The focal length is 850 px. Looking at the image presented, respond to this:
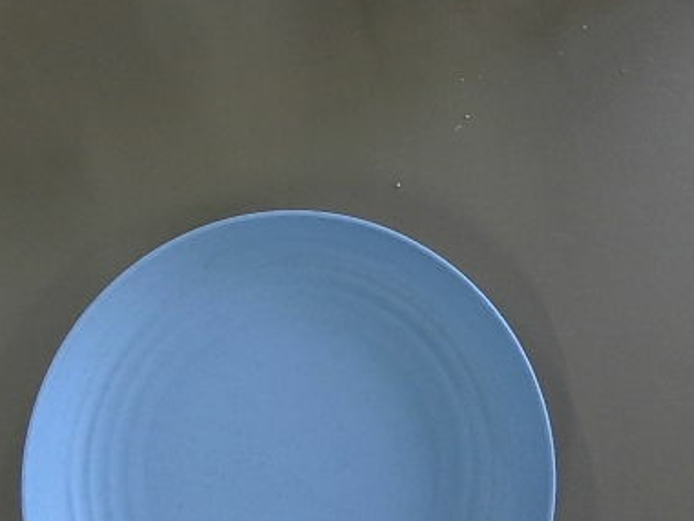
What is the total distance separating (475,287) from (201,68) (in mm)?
170

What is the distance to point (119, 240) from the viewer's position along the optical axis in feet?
1.312

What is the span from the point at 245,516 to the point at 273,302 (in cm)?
9.5

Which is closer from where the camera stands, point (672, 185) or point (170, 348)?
point (170, 348)

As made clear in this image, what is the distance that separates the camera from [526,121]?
418 mm

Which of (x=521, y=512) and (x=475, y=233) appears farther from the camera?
(x=475, y=233)

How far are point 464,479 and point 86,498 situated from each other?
6.54 inches

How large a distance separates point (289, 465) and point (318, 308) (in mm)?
72

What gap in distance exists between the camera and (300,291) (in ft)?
1.292

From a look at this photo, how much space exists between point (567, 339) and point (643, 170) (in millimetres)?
92

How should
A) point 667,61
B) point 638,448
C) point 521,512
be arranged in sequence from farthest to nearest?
point 667,61 → point 638,448 → point 521,512

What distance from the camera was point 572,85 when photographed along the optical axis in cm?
42.2

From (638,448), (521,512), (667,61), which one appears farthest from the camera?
(667,61)

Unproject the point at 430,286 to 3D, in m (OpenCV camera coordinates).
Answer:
(0.038, 0.012, 0.386)

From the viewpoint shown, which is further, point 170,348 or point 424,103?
point 424,103

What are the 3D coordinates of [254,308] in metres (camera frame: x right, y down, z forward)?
(-0.043, 0.022, 0.392)

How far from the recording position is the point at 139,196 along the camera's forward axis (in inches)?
15.88

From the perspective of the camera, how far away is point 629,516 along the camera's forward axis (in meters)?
0.391

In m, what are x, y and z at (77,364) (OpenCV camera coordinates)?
(-0.117, 0.045, 0.368)

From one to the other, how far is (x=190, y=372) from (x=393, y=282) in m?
0.101

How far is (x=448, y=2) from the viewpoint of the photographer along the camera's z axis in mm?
425

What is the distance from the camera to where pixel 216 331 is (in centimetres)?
39.0

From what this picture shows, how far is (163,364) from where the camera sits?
38.6cm
